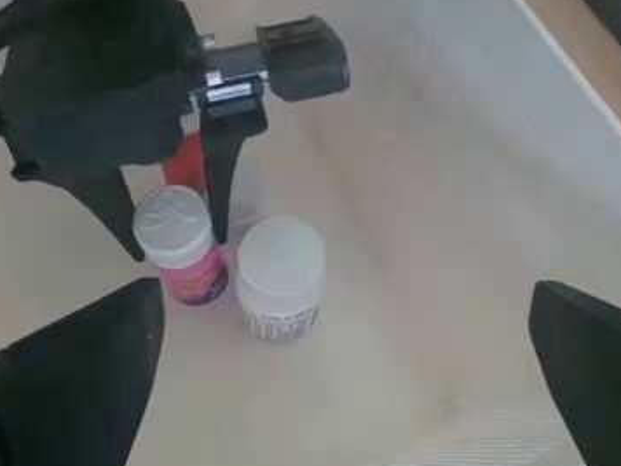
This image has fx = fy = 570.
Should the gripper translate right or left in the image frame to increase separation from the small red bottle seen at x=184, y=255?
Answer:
right
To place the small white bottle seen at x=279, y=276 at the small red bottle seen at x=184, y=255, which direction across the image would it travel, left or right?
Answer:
left
